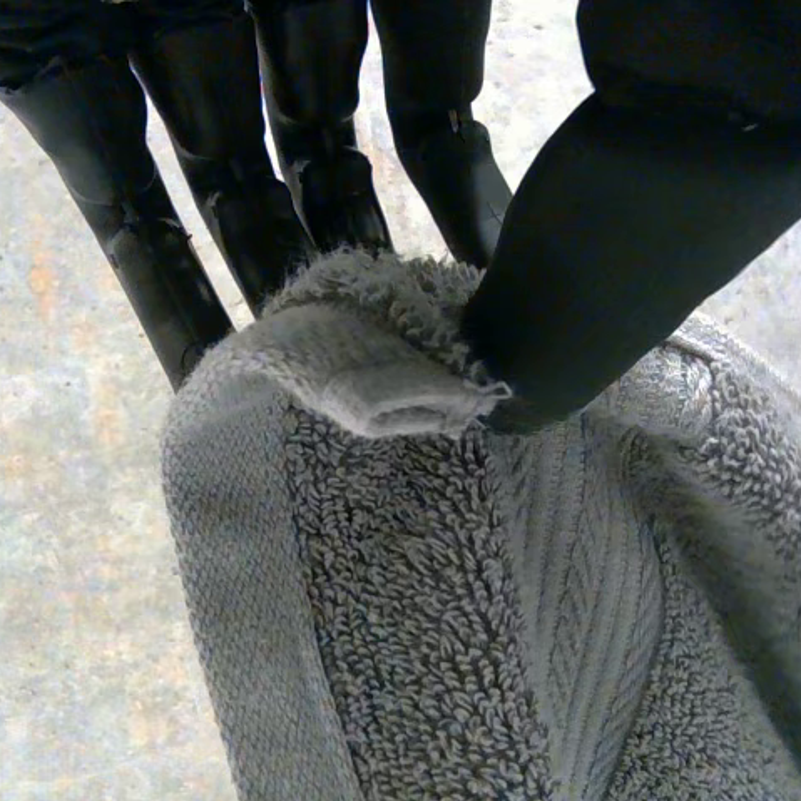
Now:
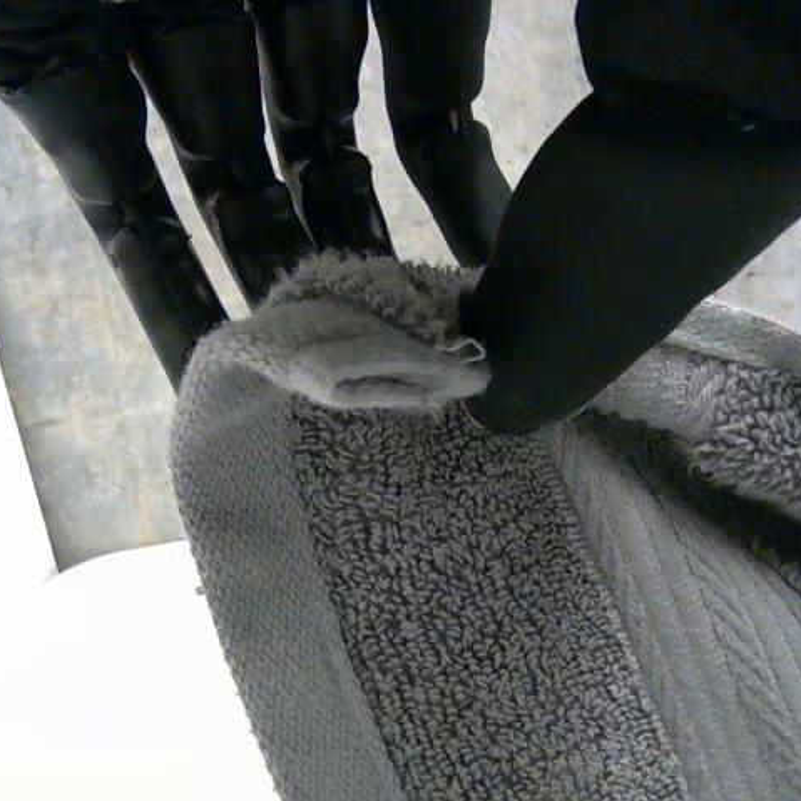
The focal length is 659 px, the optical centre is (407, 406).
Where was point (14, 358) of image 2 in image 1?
out of view
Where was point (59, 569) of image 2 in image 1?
out of view
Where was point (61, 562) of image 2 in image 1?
out of view
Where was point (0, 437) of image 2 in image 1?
out of view
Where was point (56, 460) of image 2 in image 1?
out of view
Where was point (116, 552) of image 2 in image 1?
out of view
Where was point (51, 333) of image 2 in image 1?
out of view
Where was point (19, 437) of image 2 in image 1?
out of view
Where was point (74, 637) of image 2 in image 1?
out of view
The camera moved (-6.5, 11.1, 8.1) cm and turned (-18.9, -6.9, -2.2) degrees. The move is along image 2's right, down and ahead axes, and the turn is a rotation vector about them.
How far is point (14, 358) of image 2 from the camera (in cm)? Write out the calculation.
Match in image 1: out of view, so can't triangulate
Depth by eye ≈ 59.9 cm
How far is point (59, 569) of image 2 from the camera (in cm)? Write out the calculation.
Match in image 1: out of view, so can't triangulate
Depth by eye ≈ 63.7 cm
